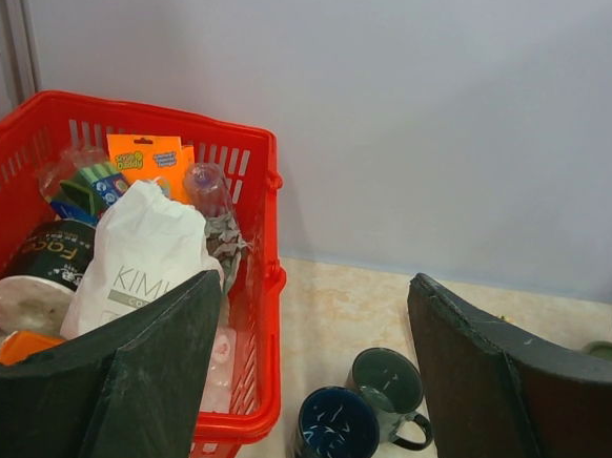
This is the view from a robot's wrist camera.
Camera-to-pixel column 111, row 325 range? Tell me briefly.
From where the picture was taken, pixel column 111, row 325 is about 4 inches away.
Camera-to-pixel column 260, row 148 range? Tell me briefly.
From where the picture was taken, pixel column 260, row 148 is about 23 inches away.
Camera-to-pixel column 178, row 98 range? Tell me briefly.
From where the picture was taken, pixel column 178, row 98 is about 23 inches away.
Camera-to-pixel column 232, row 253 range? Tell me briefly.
From where the picture was taken, pixel column 232, row 253 is about 20 inches away.
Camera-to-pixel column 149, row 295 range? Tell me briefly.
From where the picture was taken, pixel column 149, row 295 is about 14 inches away.
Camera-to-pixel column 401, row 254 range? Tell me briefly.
From where the picture was taken, pixel column 401, row 254 is about 31 inches away.
